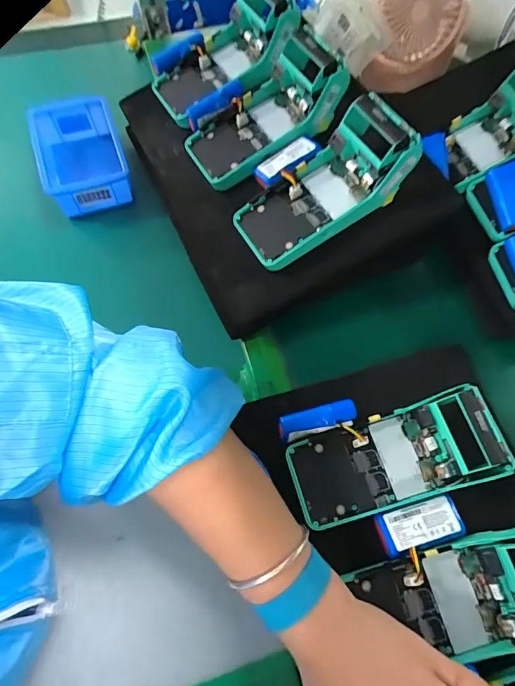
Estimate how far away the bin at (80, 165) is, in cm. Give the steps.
Edge pixels: (64, 99), (92, 214)
Actual span ≈ 14.2 cm
Span in pixels = sqrt((92 - 64)^2 + (214 - 99)^2) = 118 px
Focal length ≈ 400 px
Depth = focal length * actual span / span in pixels = 400 * 14.2 / 118 = 48.1 cm
